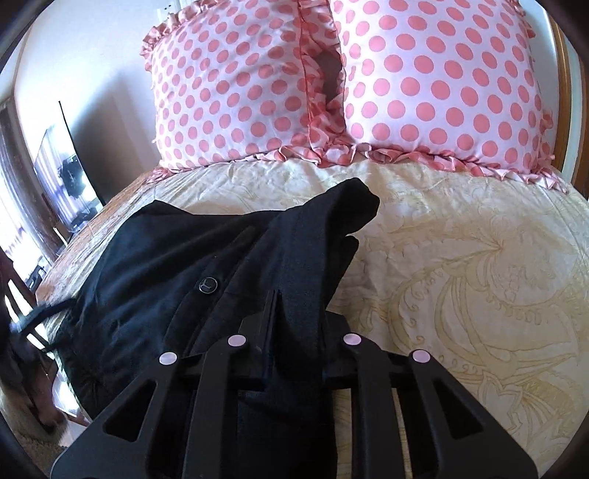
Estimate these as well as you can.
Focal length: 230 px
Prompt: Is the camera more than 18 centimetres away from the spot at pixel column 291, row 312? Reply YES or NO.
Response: NO

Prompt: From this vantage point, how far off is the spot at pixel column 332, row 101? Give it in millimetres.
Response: Looks like 367 millimetres.

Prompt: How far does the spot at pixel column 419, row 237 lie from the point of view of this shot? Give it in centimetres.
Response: Depth: 18.8 centimetres.

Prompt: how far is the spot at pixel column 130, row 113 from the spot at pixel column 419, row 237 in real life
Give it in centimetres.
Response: That's roughly 91.5 centimetres.

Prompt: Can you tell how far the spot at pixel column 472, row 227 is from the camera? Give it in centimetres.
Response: Somewhere near 17.9 centimetres.

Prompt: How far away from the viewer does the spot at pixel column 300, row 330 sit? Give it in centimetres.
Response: Somewhere near 9.9 centimetres.

